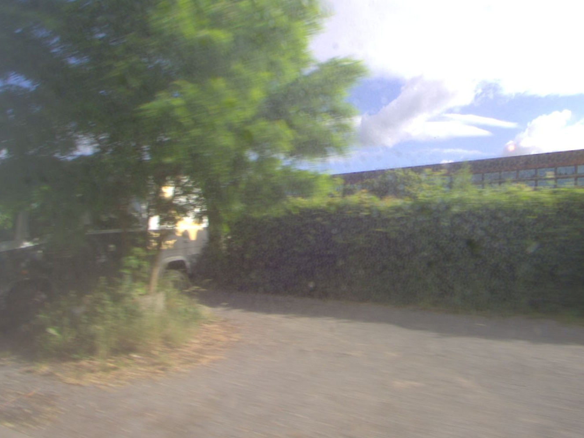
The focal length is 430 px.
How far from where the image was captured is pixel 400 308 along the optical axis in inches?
306

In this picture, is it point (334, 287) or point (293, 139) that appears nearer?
point (293, 139)

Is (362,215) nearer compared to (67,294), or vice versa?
(67,294)

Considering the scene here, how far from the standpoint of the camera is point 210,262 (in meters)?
10.5

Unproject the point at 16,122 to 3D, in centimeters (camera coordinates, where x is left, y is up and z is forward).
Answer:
(317, 106, 509)

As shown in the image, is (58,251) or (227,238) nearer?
(58,251)

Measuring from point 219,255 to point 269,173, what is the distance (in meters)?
5.48

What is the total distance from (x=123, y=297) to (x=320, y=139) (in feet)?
10.9

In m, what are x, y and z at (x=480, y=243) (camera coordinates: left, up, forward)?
(-3.67, -0.45, 8.37)

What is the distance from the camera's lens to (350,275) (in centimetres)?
982

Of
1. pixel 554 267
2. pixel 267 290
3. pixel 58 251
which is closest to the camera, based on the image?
pixel 58 251

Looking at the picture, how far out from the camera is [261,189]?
6.83 metres

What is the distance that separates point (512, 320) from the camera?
6.74m

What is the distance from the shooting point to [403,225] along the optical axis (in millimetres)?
8865

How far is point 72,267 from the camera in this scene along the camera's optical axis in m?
7.34

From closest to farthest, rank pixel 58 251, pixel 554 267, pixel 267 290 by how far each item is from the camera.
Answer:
pixel 58 251, pixel 554 267, pixel 267 290

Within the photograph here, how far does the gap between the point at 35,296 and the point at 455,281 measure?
24.4ft

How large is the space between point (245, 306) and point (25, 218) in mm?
3828

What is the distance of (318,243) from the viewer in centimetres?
1014

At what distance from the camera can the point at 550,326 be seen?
621 cm

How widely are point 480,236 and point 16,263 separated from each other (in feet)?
26.1

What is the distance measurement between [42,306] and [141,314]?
4.70 feet

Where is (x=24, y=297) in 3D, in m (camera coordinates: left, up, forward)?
(4.09, -1.15, 6.62)
